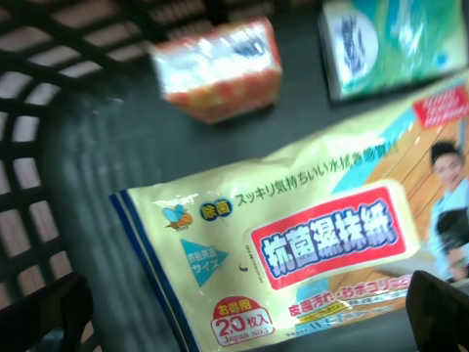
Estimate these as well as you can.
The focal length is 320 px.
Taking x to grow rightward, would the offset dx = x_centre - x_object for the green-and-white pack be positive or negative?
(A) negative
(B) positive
(A) negative

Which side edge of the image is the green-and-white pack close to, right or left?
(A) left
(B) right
(B) right

